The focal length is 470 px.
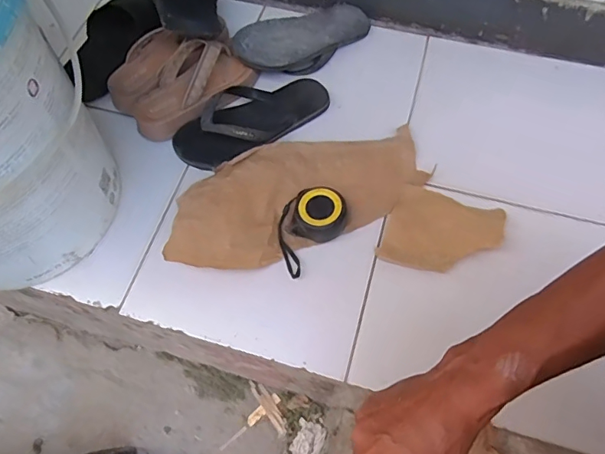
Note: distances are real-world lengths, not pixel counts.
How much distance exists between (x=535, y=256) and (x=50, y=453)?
0.759 metres

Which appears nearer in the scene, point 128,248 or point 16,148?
point 16,148

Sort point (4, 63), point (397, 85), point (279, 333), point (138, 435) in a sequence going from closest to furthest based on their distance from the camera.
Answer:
point (4, 63), point (279, 333), point (138, 435), point (397, 85)

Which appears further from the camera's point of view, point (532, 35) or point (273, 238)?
point (532, 35)

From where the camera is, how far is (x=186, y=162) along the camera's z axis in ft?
2.290

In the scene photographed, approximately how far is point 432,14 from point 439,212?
360mm

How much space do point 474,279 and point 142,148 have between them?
1.673ft

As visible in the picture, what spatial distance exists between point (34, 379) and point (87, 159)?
15.87 inches

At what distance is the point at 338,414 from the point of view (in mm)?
620

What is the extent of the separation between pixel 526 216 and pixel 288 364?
382 mm

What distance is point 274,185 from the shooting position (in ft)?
2.192

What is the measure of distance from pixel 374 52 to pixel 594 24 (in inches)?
13.24

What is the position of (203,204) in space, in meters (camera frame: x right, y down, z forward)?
(-0.132, -0.030, 0.630)

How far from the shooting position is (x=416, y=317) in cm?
61.9

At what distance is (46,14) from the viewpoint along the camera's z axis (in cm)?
85.1

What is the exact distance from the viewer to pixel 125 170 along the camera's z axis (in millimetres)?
696

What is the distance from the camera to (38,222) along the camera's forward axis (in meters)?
0.544

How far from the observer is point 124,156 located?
2.322 ft

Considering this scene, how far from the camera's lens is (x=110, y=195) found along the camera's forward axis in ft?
2.140

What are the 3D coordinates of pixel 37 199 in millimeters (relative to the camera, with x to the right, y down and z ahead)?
(-289, -30, 518)

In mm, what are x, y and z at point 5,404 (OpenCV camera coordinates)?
(-467, 279, 748)

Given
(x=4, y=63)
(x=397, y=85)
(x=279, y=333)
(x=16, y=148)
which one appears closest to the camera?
(x=4, y=63)

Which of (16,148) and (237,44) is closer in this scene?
(16,148)
